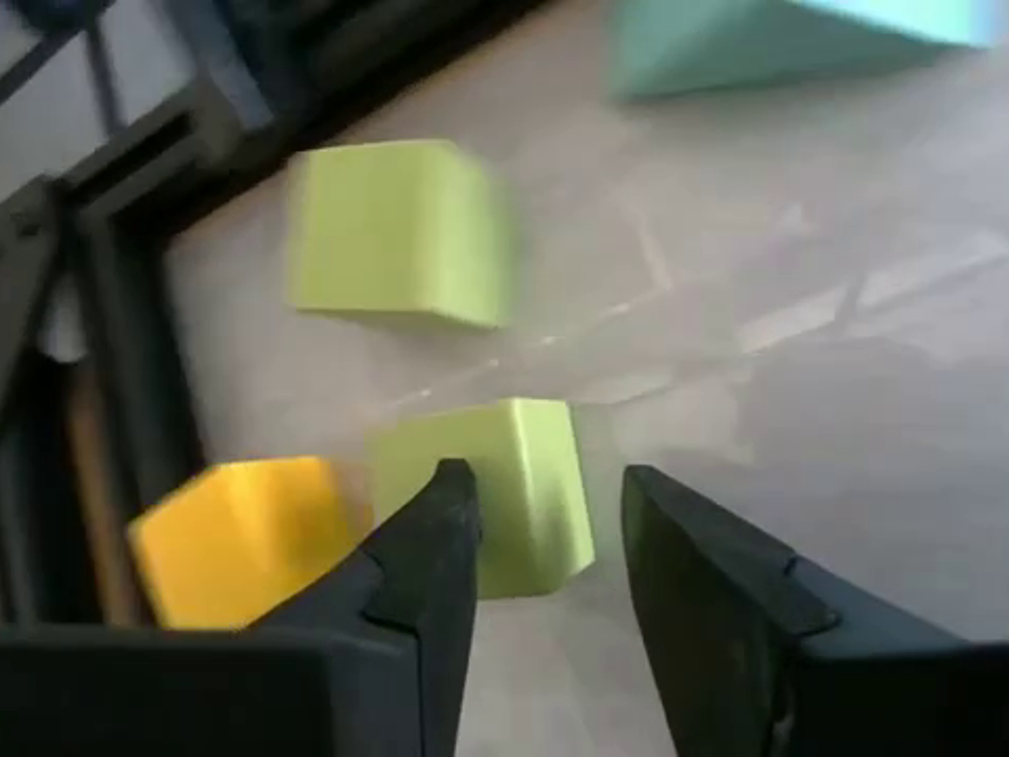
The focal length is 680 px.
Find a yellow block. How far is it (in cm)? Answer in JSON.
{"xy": [246, 535], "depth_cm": 12.4}
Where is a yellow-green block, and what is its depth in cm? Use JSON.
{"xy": [402, 244], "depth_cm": 10.8}
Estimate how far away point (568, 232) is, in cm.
12.9
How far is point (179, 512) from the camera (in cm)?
12.9
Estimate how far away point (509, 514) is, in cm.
10.5
